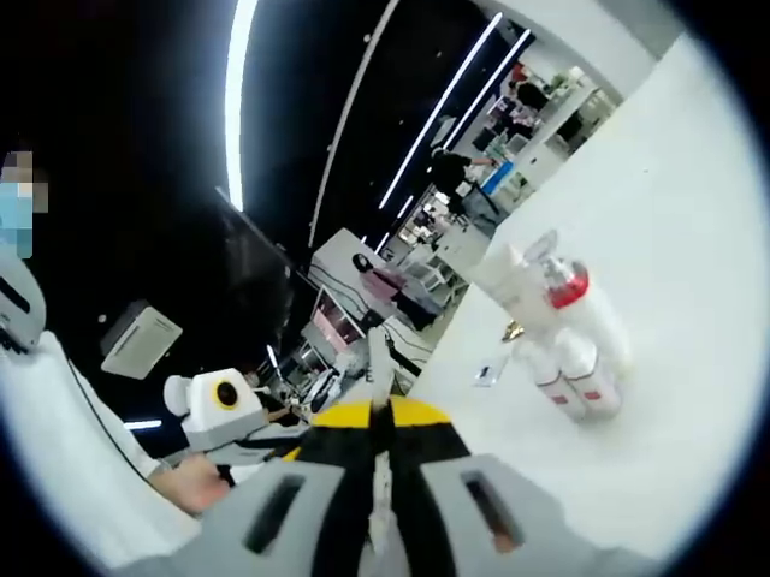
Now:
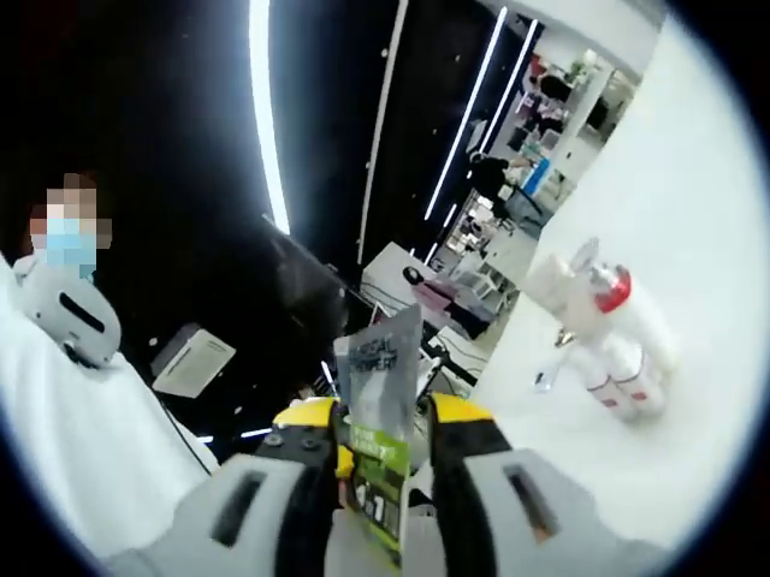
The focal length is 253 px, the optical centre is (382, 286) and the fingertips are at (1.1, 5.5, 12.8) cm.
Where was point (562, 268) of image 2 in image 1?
[516, 258]
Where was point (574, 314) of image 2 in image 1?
[526, 307]
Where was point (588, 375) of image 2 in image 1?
[538, 371]
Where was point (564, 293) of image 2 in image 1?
[517, 285]
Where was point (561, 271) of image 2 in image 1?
[514, 260]
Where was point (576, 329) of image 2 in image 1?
[527, 324]
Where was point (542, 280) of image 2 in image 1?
[494, 269]
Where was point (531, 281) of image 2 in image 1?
[482, 270]
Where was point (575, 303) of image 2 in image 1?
[527, 296]
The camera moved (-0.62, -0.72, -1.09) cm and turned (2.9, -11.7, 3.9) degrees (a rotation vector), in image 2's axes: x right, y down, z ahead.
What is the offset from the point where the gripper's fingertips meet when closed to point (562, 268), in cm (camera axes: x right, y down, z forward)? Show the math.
In image 1: (516, 258)
Lens distortion: too large to triangulate
Estimated depth ≈ 17.2 cm
Right of the camera ≈ 15.0 cm
Down from the camera ≈ -1.5 cm
From the fingertips = (right, down, depth) - fingertips = (15.0, -1.5, 17.2) - (1.1, 5.5, 12.8) = (13.9, -7.0, 4.4) cm
If I closed now, would that point be between the fingertips? no
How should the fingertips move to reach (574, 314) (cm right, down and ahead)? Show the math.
In image 1: (526, 307)
Lens distortion: too large to triangulate
Estimated depth ≈ 17.9 cm
Right of the camera ≈ 17.3 cm
Down from the camera ≈ 2.5 cm
From the fingertips = (right, down, depth) - fingertips = (17.3, 2.5, 17.9) - (1.1, 5.5, 12.8) = (16.2, -3.0, 5.1) cm
If I closed now, would that point be between the fingertips? no
